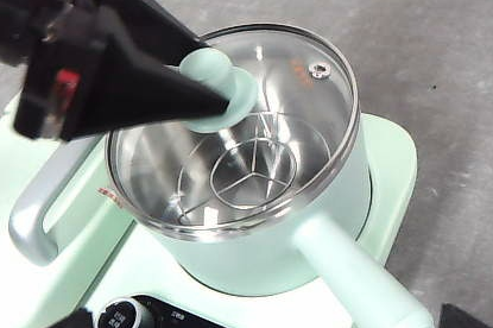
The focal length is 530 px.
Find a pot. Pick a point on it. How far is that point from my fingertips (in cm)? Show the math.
Where the fingertips would meet: at (270, 324), depth ≈ 12.3 cm
Pot: at (271, 221), depth ≈ 27.7 cm
Ahead = object depth - fingertip depth = 27.7 - 12.3 = 15.4 cm
Right of the fingertips ≈ 0.2 cm
Down from the fingertips ≈ -1.6 cm
Total distance = sqrt(ahead^2 + right^2 + down^2) = sqrt(15.4^2 + 0.2^2 + (-1.6)^2) = 15.5 cm
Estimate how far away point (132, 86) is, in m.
0.242
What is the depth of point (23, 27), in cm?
22.7
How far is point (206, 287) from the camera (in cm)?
36.0
